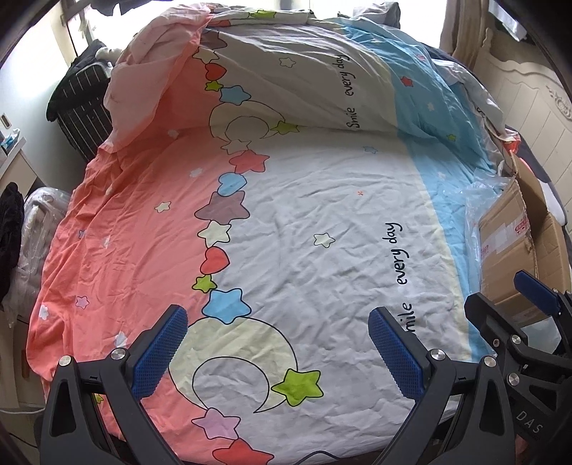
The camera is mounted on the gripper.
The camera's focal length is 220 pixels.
| farther object (the bedsheet at x=304, y=222 | point x=250, y=430) | bedsheet at x=304, y=222 |
| point x=430, y=233 distance from lens (centimetres) | 35 |
| nearer item, point x=184, y=188 vs point x=250, y=299 | point x=250, y=299 |
| sensor-to-point x=203, y=373 distance (centimetres) | 26 |
| point x=180, y=77 depth estimate (centimetres) | 34 |
| estimated depth of point x=414, y=223 (centimetres) | 36 |
